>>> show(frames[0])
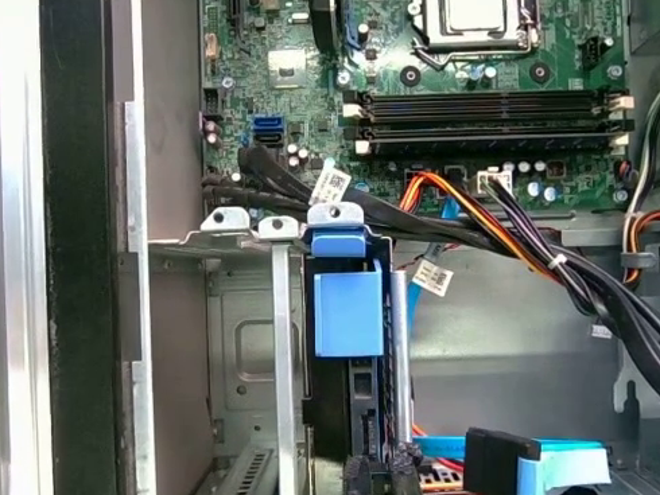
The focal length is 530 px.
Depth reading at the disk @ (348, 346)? approx. 15.8 cm
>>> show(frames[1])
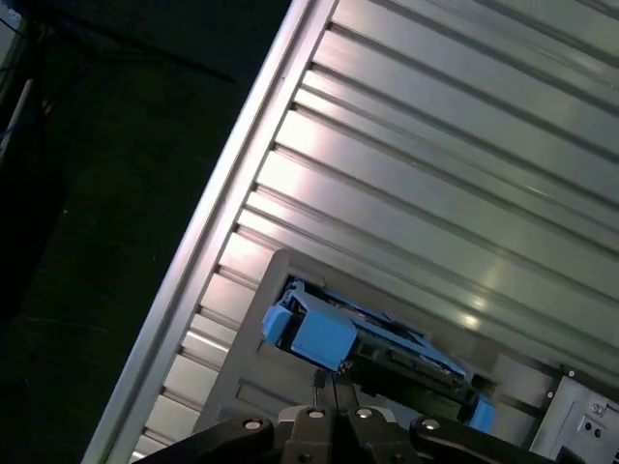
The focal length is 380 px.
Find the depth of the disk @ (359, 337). approx. 18.5 cm
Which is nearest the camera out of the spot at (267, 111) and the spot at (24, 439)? the spot at (267, 111)
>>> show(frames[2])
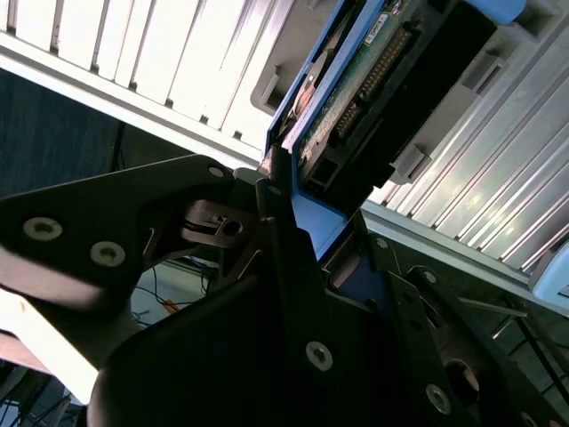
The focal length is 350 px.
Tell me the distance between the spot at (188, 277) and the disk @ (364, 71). approx. 134.5 cm
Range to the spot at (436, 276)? approx. 11.9 cm
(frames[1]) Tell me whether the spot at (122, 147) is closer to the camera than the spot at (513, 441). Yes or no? no
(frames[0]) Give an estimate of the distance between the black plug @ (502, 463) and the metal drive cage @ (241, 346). approx. 22.4 cm
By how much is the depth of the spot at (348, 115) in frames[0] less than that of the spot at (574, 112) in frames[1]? 4.8 cm
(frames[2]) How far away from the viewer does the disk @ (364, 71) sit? approx. 11.5 cm
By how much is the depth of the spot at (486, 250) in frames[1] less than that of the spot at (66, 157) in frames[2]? 96.8 cm
